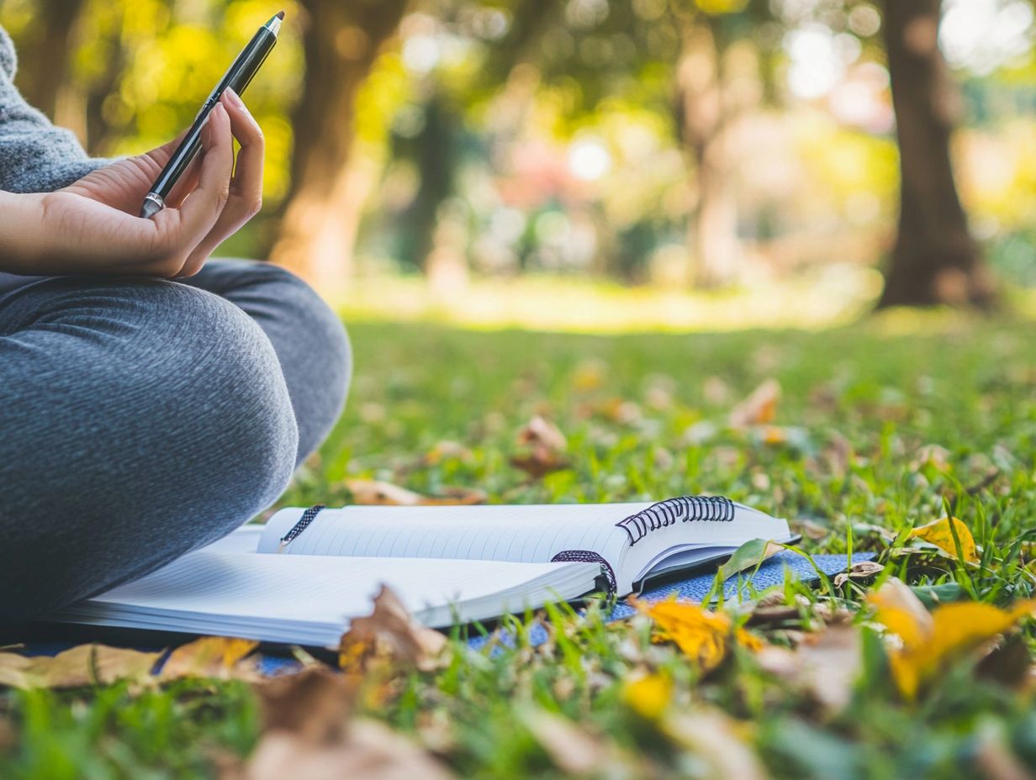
Operator: Between the two, the black pen seen at x=193, y=134 and the spiral bound notebook seen at x=423, y=564, which is the larger?
Robot: spiral bound notebook
Operator: What is the true 3D distance from the black pen seen at x=193, y=134 to the spiral bound notebook seen at x=423, y=564, in cm? A rough figure will do. Just the number.
Robot: 27
